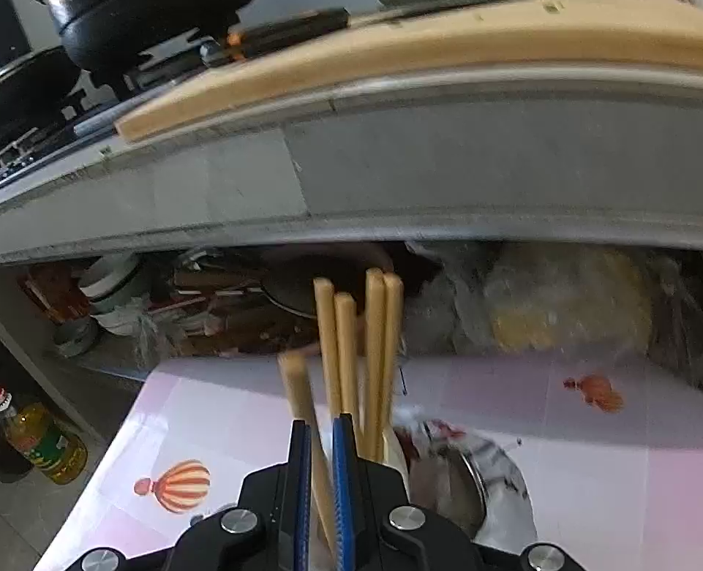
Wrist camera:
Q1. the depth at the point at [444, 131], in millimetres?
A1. Roughly 196 millimetres from the viewpoint.

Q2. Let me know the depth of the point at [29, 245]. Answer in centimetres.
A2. About 39.6 centimetres.

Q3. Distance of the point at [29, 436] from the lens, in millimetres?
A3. It's about 921 millimetres away.

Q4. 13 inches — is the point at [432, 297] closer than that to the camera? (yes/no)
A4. no

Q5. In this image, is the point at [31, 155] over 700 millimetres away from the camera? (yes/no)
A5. no

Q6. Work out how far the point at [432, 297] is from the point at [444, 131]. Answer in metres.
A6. It's about 0.386 metres.

